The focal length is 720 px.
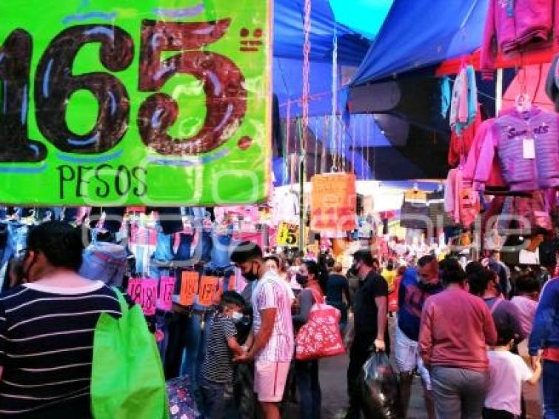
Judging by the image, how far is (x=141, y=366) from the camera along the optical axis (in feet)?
8.45

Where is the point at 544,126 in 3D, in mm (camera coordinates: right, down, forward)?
(2180, -679, 5872)

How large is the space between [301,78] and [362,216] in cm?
786

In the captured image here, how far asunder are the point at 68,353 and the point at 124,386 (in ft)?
0.79

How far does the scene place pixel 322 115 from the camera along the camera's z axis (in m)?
15.3

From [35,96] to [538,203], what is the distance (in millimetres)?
4728

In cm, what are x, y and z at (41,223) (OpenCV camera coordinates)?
(-92, 6, 279)

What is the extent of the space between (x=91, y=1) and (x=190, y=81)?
0.73 metres

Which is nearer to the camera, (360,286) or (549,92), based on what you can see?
(549,92)

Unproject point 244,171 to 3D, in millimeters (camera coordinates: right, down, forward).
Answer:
(-195, -213, 4019)

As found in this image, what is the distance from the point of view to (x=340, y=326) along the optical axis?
905cm

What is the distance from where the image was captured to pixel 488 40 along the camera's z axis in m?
6.30

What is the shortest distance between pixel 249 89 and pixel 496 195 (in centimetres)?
346

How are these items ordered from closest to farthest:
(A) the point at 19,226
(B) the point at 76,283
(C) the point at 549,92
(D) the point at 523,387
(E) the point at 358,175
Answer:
(B) the point at 76,283 < (C) the point at 549,92 < (A) the point at 19,226 < (D) the point at 523,387 < (E) the point at 358,175

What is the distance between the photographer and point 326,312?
22.7 ft

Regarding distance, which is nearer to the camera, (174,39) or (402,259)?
(174,39)

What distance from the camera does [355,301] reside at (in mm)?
7644

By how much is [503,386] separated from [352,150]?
10670mm

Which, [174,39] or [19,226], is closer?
[174,39]

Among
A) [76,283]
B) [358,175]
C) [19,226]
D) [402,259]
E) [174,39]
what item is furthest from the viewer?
[402,259]

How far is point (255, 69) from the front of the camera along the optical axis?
4030mm

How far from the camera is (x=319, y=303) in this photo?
732 centimetres

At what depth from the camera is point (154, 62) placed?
4074 mm
